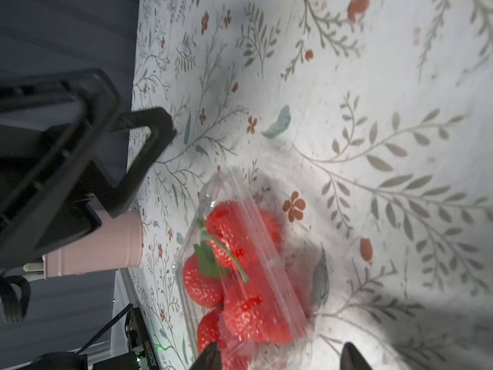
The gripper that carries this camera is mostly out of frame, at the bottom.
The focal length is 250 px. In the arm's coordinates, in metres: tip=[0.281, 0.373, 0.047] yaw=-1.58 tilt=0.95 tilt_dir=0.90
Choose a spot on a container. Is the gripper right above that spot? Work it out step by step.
Container: pixel (260, 325)
Going straight down, the gripper lands at: (284, 356)
Offset right in the image ≈ -0.023 m
Offset up in the image ≈ 0.003 m
Image right, in the arm's axes = (cos(yaw), sin(yaw)) = (cos(-1.58), sin(-1.58)) = (-0.009, -1.000)
Image up, in the arm's axes = (-sin(yaw), cos(yaw)) = (1.000, -0.009)
Move = offset right × image right + offset up × image up = -0.023 × (-0.009, -1.000) + 0.003 × (1.000, -0.009) = (0.003, 0.023) m
Target = tip + move = (0.281, 0.373) + (0.003, 0.023) = (0.284, 0.396) m
Distance to move = √(0.003² + 0.023²) = 0.023 m
Lined up (within 0.02 m)? 0.023 ≥ 0.02, so no
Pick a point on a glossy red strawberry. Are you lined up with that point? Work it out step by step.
Glossy red strawberry: pixel (194, 278)
Going straight down, the gripper lands at: (284, 356)
Offset right in the image ≈ -0.076 m
Offset up in the image ≈ 0.017 m
Image right, in the arm's axes = (cos(yaw), sin(yaw)) = (cos(-1.58), sin(-1.58)) = (-0.009, -1.000)
Image up, in the arm's axes = (-sin(yaw), cos(yaw)) = (1.000, -0.009)
Move = offset right × image right + offset up × image up = -0.076 × (-0.009, -1.000) + 0.017 × (1.000, -0.009) = (0.018, 0.076) m
Target = tip + move = (0.281, 0.373) + (0.018, 0.076) = (0.299, 0.449) m
Distance to move = √(0.018² + 0.076²) = 0.078 m
Lined up (within 0.02 m)? 0.078 ≥ 0.02, so no
